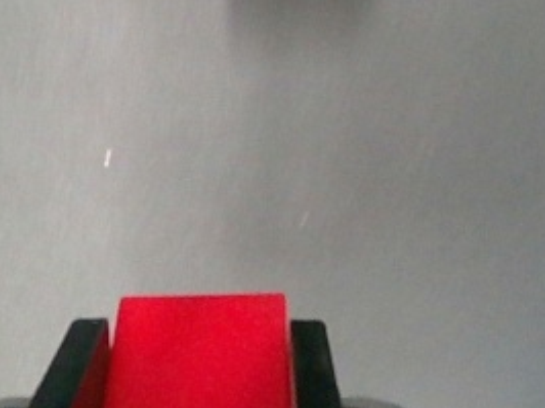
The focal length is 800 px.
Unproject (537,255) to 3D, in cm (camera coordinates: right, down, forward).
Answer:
(9.2, 1.7, 28.5)

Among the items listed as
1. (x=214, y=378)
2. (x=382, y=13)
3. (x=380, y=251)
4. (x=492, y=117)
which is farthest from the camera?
(x=380, y=251)

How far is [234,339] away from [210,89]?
10.8 centimetres

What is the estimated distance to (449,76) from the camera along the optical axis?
0.241 m

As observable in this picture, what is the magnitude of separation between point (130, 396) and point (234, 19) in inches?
4.78

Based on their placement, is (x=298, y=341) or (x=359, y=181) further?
(x=359, y=181)

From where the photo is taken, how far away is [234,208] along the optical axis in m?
0.266

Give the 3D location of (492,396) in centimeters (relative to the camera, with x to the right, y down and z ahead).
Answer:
(8.6, 7.5, 32.9)

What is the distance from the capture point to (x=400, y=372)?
318 millimetres

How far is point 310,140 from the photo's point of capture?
0.251 metres

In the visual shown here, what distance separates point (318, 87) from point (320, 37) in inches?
0.64

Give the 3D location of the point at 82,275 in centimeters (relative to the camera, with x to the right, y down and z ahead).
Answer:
(-6.6, 2.5, 28.0)

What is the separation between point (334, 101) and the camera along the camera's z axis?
243mm

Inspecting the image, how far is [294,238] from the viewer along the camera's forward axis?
0.902 ft

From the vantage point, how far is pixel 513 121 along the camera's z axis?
0.251 m

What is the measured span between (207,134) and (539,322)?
147 mm

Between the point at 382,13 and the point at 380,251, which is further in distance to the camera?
the point at 380,251

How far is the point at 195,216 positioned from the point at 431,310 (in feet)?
0.312

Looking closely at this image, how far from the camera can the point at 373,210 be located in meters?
0.269

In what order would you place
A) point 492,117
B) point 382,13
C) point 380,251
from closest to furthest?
1. point 382,13
2. point 492,117
3. point 380,251

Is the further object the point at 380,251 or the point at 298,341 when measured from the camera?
the point at 380,251

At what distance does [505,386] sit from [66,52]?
214 mm

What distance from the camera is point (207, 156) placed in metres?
0.253
